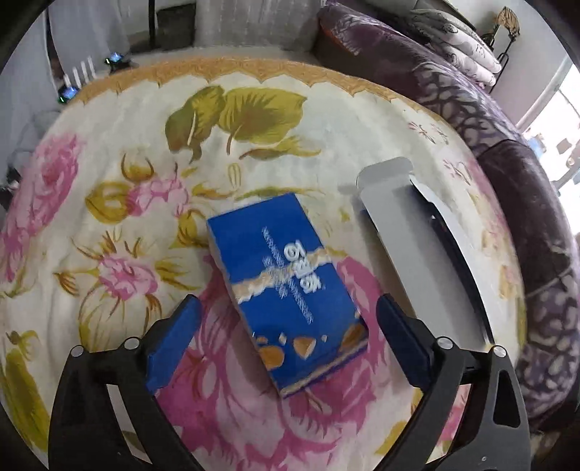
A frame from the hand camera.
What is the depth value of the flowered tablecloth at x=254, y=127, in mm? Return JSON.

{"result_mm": 175}

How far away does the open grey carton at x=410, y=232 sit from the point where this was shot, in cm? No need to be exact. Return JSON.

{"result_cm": 13}

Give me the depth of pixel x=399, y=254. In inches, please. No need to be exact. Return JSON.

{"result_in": 5}

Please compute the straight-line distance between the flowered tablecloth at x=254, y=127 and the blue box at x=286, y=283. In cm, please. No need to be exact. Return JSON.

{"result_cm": 14}

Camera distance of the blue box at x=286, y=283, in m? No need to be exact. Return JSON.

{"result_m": 0.10}

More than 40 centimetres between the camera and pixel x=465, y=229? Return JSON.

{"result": false}

